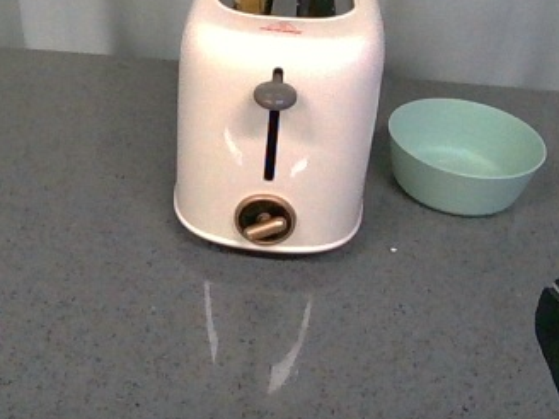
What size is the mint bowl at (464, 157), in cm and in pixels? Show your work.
Physical size ≈ 11.6 cm
Edges: (392, 157), (544, 157)
Apparent size = 544 − 392 = 152 px
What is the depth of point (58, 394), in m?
0.374
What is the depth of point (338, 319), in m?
0.427
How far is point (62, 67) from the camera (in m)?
0.763
